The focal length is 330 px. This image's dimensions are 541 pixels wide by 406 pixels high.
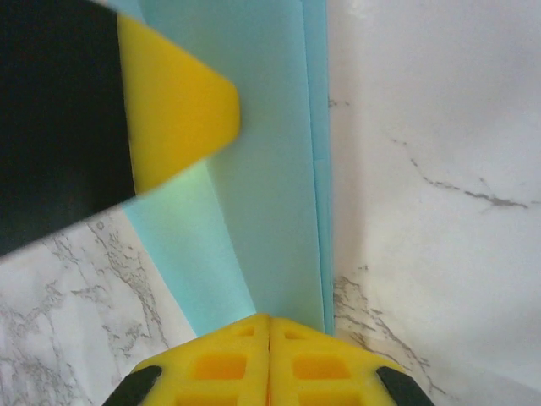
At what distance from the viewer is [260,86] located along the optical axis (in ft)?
0.31

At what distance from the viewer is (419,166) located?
0.07m

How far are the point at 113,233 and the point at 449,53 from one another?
131mm

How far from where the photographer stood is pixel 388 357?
78 mm

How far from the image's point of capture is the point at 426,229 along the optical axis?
0.07 metres

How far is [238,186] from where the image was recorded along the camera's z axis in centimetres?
10.1

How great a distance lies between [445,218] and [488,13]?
0.136ft

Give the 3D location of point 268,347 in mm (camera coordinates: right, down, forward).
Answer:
(0, 31, 73)

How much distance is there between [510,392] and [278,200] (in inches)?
2.58

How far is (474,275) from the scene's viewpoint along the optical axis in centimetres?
6.8

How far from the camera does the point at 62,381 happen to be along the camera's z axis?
0.542ft

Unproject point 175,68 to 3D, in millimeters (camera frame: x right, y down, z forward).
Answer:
(-21, -30, 72)

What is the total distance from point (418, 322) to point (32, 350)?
8.14 inches

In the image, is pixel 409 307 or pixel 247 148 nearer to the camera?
pixel 409 307

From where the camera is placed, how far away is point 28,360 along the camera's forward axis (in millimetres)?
187

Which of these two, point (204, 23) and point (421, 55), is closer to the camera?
point (421, 55)

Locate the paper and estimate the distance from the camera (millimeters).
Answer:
[270, 169], 94 millimeters

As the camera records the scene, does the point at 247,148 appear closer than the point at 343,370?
No
